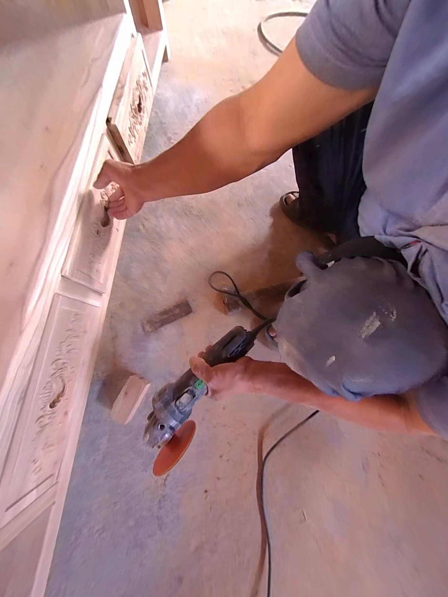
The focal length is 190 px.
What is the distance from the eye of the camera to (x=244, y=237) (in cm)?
65.6

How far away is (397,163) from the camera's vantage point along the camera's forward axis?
7.79 inches

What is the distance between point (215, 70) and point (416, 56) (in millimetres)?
1093

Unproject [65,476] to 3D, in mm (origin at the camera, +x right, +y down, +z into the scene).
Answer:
(-341, 382, 406)

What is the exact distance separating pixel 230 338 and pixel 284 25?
151.2cm

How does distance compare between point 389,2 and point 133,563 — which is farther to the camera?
point 133,563

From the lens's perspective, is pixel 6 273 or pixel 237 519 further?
pixel 237 519

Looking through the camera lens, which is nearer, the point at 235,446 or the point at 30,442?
the point at 30,442

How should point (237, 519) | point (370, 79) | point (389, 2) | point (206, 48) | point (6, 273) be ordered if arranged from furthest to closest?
point (206, 48) > point (237, 519) > point (6, 273) > point (370, 79) > point (389, 2)

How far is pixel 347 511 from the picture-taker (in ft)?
1.56

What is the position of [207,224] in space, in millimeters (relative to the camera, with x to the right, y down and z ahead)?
(-57, -262, 666)

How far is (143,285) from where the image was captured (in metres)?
0.60

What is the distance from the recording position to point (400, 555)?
46.6 cm

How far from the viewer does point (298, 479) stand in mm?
495

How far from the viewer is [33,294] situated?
1.037 ft

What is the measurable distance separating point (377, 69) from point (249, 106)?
13.1 centimetres

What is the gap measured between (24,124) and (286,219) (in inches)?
27.36

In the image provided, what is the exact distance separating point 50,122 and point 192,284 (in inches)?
18.87

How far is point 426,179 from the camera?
0.17 m

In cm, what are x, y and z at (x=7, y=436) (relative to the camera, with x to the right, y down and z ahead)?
(-32.8, 20.9, 28.7)

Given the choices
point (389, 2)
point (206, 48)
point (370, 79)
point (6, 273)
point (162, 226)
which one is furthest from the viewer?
point (206, 48)

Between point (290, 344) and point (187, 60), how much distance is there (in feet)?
4.46

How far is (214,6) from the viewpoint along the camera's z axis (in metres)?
0.96
